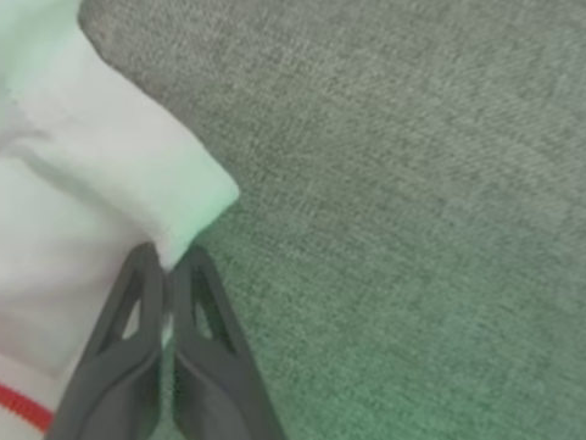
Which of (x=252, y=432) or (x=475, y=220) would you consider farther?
(x=475, y=220)

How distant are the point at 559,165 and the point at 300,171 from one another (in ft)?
0.14

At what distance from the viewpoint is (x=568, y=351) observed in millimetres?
110

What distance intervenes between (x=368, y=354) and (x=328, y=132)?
3.7 cm

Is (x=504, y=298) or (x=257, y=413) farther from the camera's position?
(x=504, y=298)

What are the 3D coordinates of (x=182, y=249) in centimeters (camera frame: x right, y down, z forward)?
(-1.7, 0.5, 9.1)

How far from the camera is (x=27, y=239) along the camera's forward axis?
8.8 centimetres

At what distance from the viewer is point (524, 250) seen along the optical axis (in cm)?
10.9

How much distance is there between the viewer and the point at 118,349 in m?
0.07

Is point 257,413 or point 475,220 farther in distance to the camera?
point 475,220

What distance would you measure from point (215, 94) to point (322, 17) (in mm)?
22

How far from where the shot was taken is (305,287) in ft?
0.34

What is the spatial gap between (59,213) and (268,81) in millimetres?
41

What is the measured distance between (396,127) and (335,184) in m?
0.01

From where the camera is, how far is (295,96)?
0.333 ft

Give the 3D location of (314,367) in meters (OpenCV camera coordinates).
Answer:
(0.003, 0.024, 0.104)

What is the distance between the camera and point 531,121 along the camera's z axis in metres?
0.11

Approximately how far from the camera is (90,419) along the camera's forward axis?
0.06m

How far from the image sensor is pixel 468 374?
108 mm

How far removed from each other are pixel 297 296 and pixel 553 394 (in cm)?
4.4

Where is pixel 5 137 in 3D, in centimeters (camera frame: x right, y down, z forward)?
(-4.5, -1.3, 8.8)
